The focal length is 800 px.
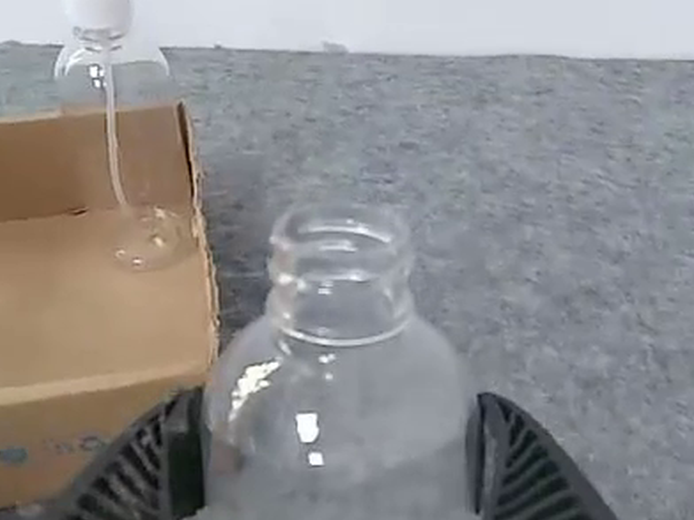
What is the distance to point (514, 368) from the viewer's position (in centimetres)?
29.9

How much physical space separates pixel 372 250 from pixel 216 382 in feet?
0.11

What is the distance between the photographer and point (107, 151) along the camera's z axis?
1.076 feet

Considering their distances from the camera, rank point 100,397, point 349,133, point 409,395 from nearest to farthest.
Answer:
1. point 409,395
2. point 100,397
3. point 349,133

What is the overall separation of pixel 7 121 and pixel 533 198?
0.753 ft

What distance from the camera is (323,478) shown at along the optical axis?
0.12 m

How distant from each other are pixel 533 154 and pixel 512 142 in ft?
0.04

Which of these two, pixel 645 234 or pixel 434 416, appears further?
pixel 645 234

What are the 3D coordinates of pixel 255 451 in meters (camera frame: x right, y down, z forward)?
(-0.013, 0.028, 0.119)

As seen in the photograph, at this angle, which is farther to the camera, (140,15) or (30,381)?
(140,15)

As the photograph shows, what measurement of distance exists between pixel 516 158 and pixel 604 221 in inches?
2.25

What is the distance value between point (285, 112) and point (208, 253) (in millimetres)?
161

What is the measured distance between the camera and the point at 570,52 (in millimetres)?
463

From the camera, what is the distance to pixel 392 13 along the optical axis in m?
0.46

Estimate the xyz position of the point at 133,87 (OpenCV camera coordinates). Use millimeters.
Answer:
(-80, -65, 303)

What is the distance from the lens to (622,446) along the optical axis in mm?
275

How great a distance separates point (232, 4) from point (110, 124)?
173mm

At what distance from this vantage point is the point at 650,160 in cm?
38.8

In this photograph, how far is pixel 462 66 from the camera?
450 mm

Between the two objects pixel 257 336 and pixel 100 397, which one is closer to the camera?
pixel 257 336

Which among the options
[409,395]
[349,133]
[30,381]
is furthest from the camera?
[349,133]

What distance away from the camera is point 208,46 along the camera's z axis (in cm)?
47.3

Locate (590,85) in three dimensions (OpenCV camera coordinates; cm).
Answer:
(13.4, -9.6, 43.5)
